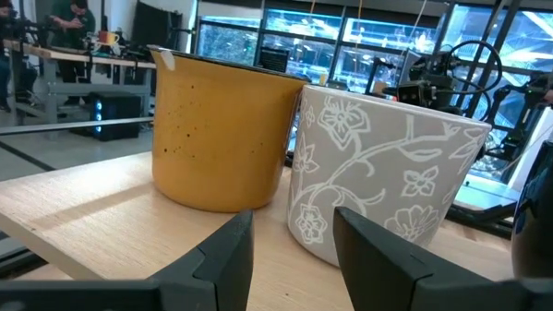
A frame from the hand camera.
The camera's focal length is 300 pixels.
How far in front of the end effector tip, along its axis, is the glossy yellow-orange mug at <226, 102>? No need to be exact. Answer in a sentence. Along the tool axis, the glossy yellow-orange mug at <226, 102> sits beyond the tool tip by 0.08m.
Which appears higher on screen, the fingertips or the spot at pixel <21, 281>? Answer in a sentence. The fingertips are higher in the picture.
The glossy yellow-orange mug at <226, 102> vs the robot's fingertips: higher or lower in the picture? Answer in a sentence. In the picture, the glossy yellow-orange mug at <226, 102> appears higher than the robot's fingertips.
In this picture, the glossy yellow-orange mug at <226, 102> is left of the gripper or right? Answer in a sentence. To grasp the glossy yellow-orange mug at <226, 102>, the jaws have to slide left.
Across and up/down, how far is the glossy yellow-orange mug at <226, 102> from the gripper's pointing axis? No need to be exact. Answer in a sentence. Aligning the claw with the glossy yellow-orange mug at <226, 102> in the end effector's frame takes 0.03m to the left and 0.03m up.
